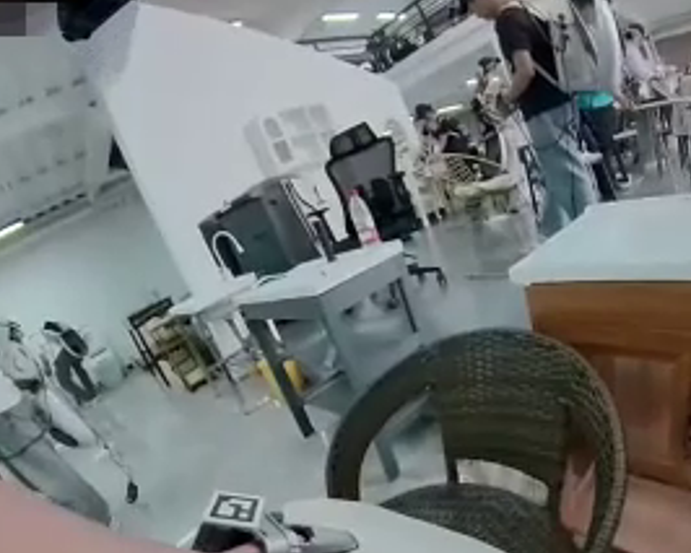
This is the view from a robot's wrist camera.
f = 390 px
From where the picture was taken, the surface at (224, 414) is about 2.55 m away.
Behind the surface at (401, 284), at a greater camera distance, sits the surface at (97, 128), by 2.17 m.
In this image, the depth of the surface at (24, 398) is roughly 1.43 m.
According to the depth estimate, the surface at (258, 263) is 3.00 m from the camera.
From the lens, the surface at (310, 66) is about 4.81 m away.
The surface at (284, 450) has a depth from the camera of 1.82 m.
